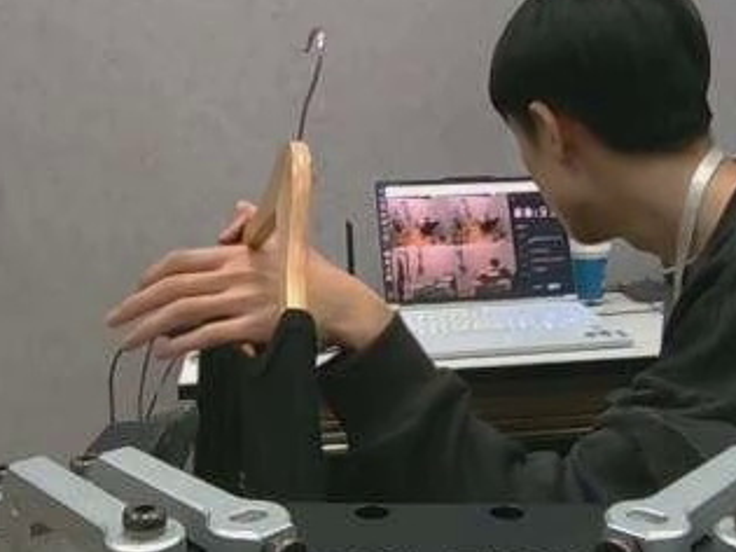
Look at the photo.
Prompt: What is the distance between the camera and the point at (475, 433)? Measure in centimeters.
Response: The camera is 59.2 cm from the point at (475, 433).

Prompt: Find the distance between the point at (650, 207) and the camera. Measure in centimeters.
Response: Its depth is about 71.8 cm.

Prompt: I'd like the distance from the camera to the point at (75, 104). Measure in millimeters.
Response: I'd estimate 1463 mm.

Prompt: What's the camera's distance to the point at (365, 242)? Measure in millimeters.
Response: It's roughly 1537 mm from the lens.

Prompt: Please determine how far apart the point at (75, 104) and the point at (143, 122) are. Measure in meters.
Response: Roughly 0.126 m.

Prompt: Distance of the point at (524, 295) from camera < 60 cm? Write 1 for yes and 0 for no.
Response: 0

